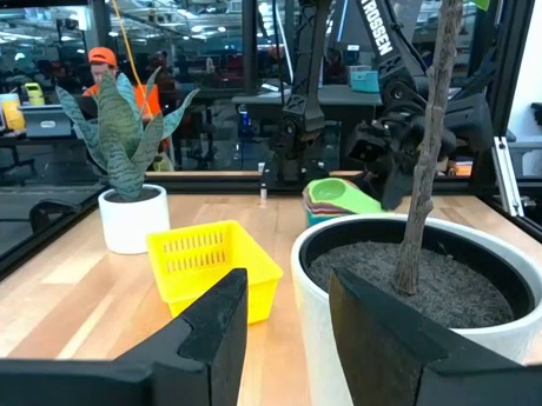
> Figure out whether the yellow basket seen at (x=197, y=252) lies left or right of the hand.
Left
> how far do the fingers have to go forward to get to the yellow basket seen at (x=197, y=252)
33 centimeters
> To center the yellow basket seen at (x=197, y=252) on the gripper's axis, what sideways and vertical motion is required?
8 centimeters to the left; 15 centimeters down
